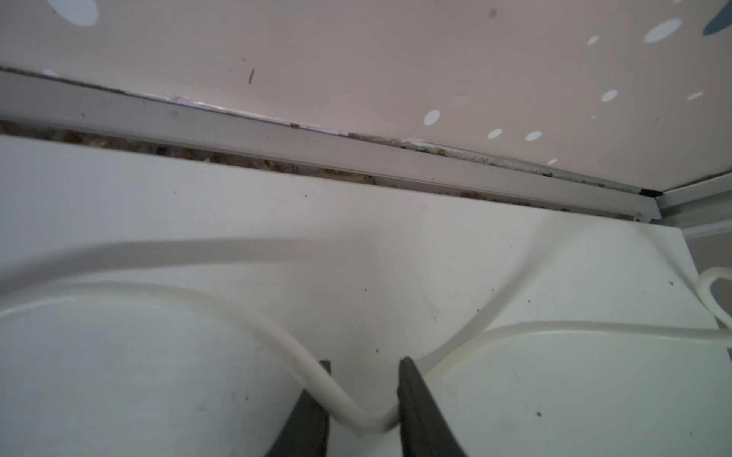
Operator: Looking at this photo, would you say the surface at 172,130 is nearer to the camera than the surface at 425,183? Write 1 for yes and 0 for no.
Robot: 1
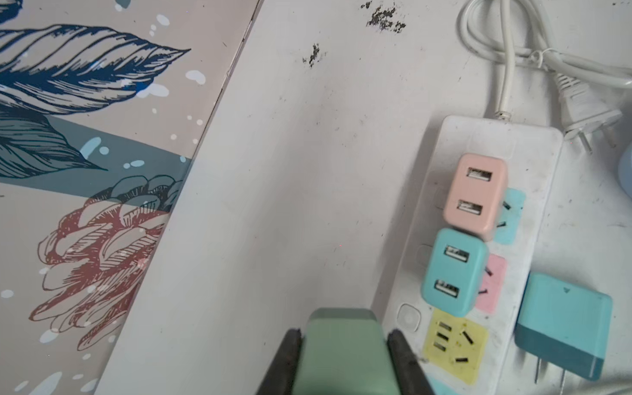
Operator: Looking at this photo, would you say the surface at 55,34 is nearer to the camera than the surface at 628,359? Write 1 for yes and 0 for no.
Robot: 0
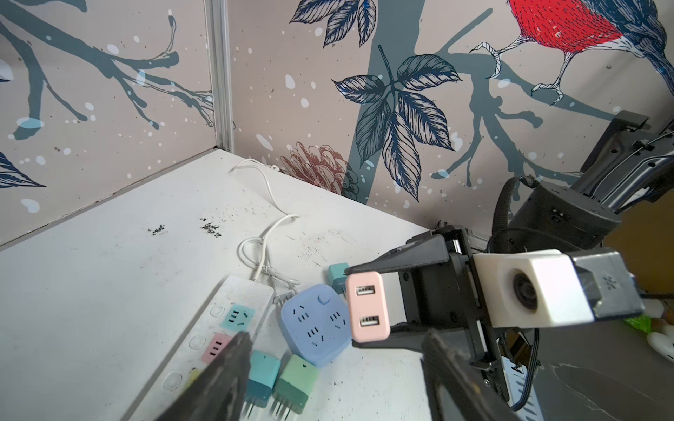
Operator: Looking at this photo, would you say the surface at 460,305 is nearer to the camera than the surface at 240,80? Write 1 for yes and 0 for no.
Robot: 1
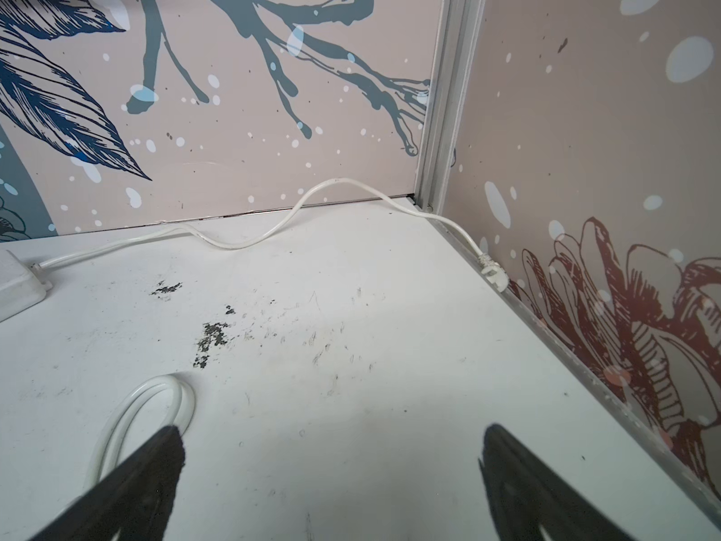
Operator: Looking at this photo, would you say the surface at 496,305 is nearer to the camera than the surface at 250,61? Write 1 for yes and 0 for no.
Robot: 1
